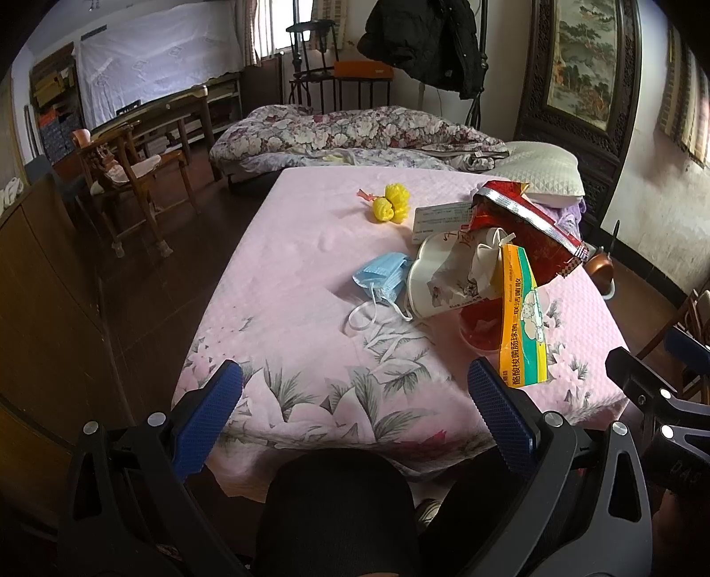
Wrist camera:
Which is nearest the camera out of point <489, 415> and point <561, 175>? point <489, 415>
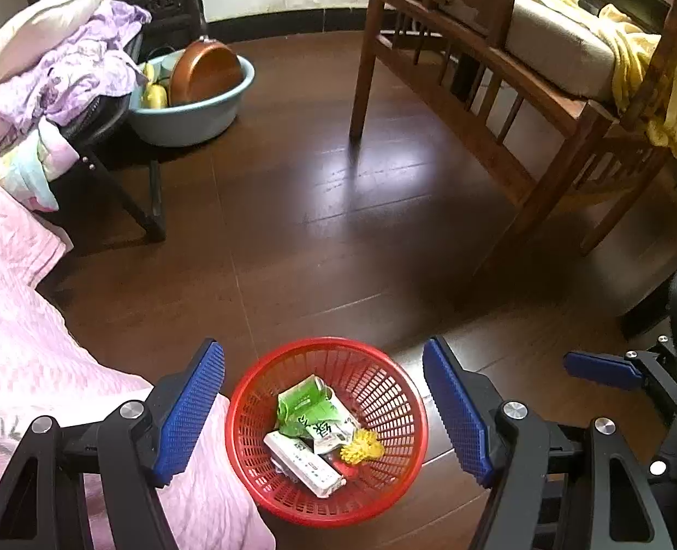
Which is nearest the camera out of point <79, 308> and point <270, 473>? point <270, 473>
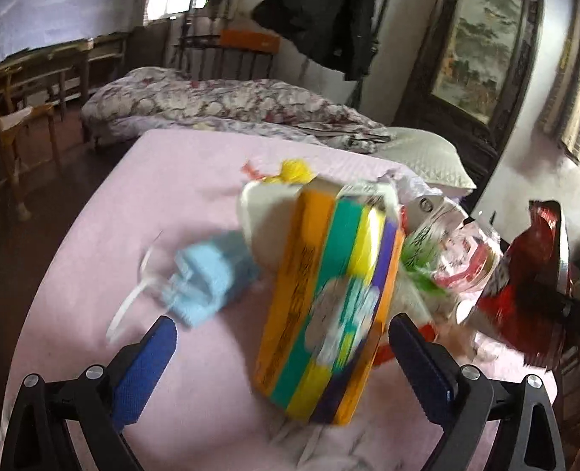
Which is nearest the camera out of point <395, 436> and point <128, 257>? point <395, 436>
